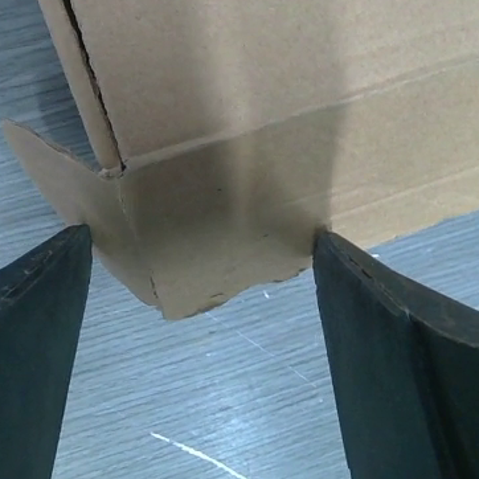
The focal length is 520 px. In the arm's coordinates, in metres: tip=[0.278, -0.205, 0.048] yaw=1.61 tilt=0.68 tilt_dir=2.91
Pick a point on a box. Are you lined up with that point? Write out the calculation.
Box: at (368, 48)
Going straight down, the gripper lands at: (198, 234)
Error right in the picture ≈ 0.032 m
Error up in the picture ≈ 0.052 m
Picture right, in the arm's axes = (cos(yaw), sin(yaw)) = (cos(1.61), sin(1.61)) = (-0.039, 0.999)
Picture up, in the arm's axes = (-sin(yaw), cos(yaw)) = (-0.999, -0.039)
Move = error right * picture right + error up * picture up = 0.032 * (-0.039, 0.999) + 0.052 * (-0.999, -0.039) = (-0.053, 0.030) m
Goal = tip + move = (0.278, -0.205) + (-0.053, 0.030) = (0.225, -0.175) m
Length of the move = sqrt((-0.053)^2 + 0.030^2) = 0.061 m
Lined up (within 0.02 m)? 0.061 >= 0.02, so no
